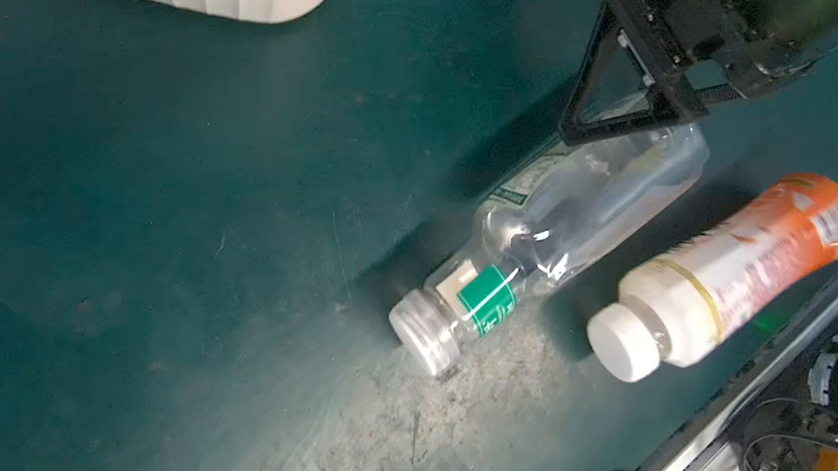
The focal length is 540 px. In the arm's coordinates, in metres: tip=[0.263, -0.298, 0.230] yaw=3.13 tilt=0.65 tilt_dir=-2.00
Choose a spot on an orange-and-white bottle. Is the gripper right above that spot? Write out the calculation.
Orange-and-white bottle: pixel (691, 296)
Where the gripper would land: (286, 306)
Gap right in the picture ≈ 0.208 m
Gap up in the picture ≈ 0.004 m
Picture right, in the arm's axes = (cos(yaw), sin(yaw)) = (cos(3.13), sin(3.13)) = (-1.000, 0.012)
Picture up, in the arm's axes = (-sin(yaw), cos(yaw)) = (-0.012, -1.000)
Move = gap right * picture right + gap up * picture up = 0.208 * (-1.000, 0.012) + 0.004 * (-0.012, -1.000) = (-0.208, -0.002) m
Goal = tip + move = (0.263, -0.298) + (-0.208, -0.002) = (0.055, -0.300) m
Length of the move = sqrt((-0.208)^2 + (-0.002)^2) = 0.208 m
Lined up (within 0.02 m)? 0.208 >= 0.02, so no
